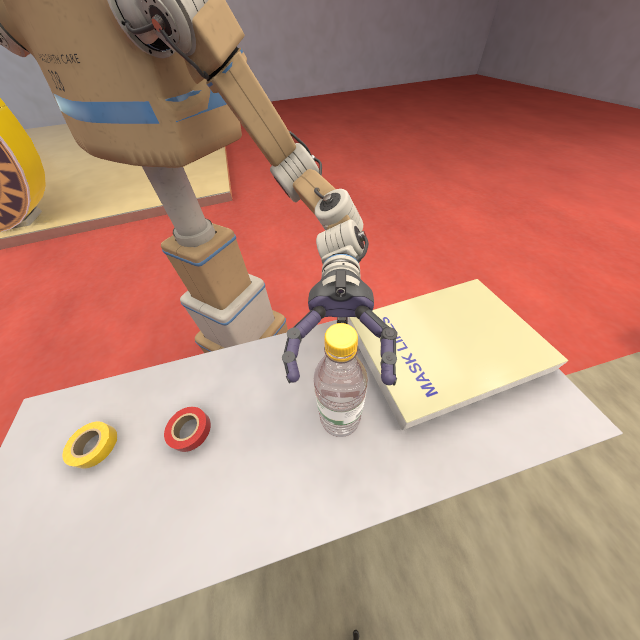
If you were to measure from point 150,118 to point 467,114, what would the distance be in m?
6.455

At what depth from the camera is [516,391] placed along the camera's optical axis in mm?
416

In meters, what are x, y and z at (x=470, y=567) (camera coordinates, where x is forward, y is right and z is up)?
(1.023, 0.600, -0.986)

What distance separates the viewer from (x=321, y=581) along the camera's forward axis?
102.1 centimetres

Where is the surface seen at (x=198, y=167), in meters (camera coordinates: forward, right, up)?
(3.655, -1.731, 2.172)

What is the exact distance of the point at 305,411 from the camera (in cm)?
41.4

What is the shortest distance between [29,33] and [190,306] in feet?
2.373

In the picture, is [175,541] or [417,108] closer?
[175,541]

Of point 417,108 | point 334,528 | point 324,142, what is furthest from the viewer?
point 417,108

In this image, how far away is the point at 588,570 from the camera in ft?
3.279

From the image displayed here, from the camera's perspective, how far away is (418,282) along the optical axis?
206.8 cm

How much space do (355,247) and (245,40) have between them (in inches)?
323.14

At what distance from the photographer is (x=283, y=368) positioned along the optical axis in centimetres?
46.6

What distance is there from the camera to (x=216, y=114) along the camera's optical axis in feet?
1.849

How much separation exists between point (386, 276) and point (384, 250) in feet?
1.178

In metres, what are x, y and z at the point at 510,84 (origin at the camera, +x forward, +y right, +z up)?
(6.268, 4.653, 5.752)

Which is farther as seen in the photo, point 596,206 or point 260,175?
point 260,175

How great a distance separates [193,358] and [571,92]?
8833 mm

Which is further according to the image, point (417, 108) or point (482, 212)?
point (417, 108)

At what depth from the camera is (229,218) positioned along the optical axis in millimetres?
2888

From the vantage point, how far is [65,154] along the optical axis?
4.376 metres

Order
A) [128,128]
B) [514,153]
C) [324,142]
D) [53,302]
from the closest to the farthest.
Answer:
[128,128] → [53,302] → [514,153] → [324,142]

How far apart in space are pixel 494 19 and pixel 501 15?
0.707 ft
